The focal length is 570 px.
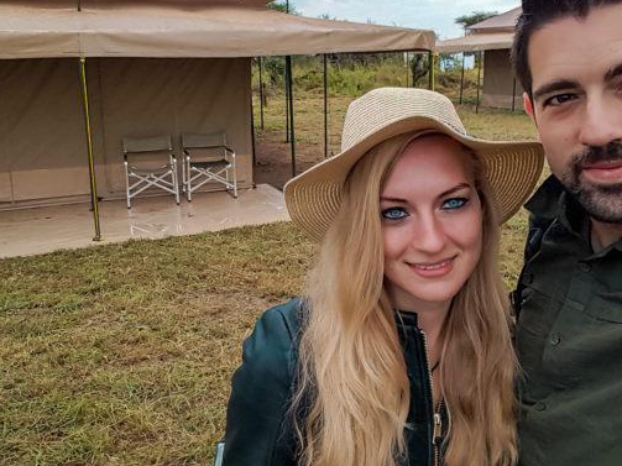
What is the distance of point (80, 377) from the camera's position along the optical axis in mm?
3470

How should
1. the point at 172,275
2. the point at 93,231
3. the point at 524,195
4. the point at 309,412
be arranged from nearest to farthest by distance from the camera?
the point at 309,412
the point at 524,195
the point at 172,275
the point at 93,231

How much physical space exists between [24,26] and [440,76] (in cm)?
2473

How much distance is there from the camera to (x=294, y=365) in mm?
1198

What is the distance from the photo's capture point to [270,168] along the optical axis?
1001 centimetres

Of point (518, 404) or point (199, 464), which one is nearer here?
point (518, 404)

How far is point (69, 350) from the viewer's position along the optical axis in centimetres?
380

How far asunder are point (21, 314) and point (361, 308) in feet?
12.8

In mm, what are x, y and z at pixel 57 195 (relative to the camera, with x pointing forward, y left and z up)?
(7735, 3445, 510)

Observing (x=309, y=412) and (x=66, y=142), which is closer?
(x=309, y=412)

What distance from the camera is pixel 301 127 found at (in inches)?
593

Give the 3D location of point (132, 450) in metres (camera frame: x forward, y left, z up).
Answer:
(2.85, 0.86, -1.05)

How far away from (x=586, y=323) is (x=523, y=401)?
10.8 inches

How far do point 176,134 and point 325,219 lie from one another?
7.00 m

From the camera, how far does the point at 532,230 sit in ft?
4.84

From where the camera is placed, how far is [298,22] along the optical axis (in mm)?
7028

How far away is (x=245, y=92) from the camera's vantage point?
823cm

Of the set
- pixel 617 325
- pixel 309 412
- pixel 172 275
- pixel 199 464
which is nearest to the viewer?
pixel 617 325

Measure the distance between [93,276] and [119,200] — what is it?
3.03m

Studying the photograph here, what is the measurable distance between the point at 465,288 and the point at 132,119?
23.7 feet

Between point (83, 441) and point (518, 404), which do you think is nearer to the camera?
point (518, 404)

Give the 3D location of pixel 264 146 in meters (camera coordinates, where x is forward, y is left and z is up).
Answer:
(12.67, 1.05, 1.94)

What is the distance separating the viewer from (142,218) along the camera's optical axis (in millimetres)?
6996
